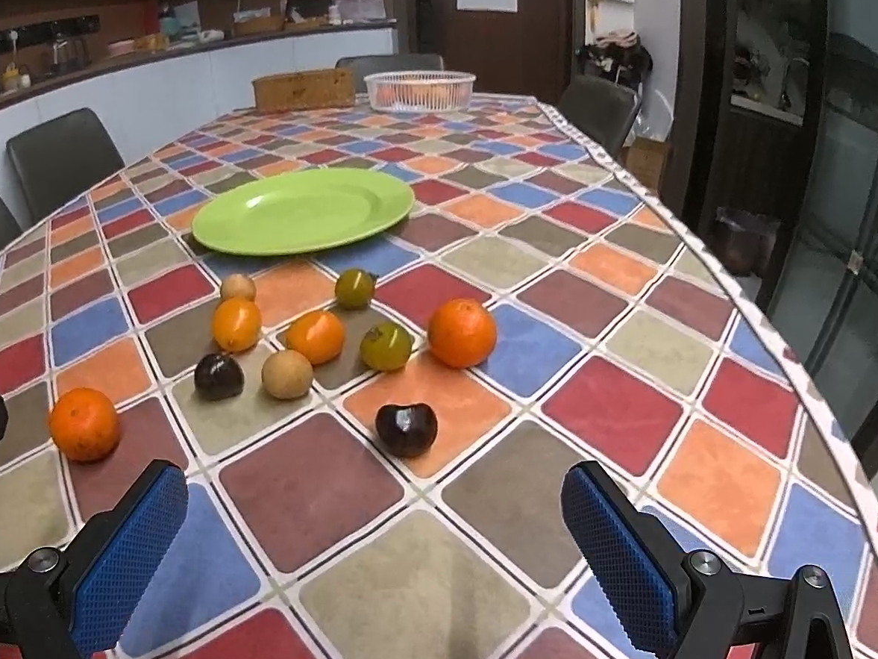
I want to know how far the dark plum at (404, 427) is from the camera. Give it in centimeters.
around 20.3 centimeters

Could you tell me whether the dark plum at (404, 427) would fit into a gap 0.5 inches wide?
no

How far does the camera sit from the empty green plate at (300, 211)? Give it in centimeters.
around 46.1 centimeters

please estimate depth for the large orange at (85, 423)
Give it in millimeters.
around 199 millimeters

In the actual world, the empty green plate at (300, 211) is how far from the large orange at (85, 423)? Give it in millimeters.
around 320 millimeters

